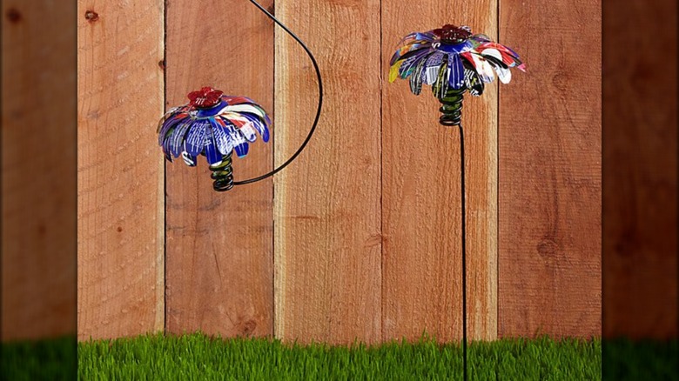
Q: At what distance from the camera does the multicolored glass flower at pixel (452, 64) appear, in meters? Answer in JSON.
A: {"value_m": 1.00}
Q: Which one is more in the foreground, the point at (292, 136) or the point at (453, 80)? Answer in JSON.
A: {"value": "point at (453, 80)"}
Q: From where this photo was taken, how far away is the point at (243, 20), in meters? Answer in JSON.
A: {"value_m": 1.32}
Q: Say how far the point at (292, 136) is from the multicolored glass flower at pixel (452, 64). (in meters) Answer in JSON.
A: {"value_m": 0.38}
Q: Tell me the distance from the camera to the point at (427, 294). (in meters) Answer in JSON.
A: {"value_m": 1.34}
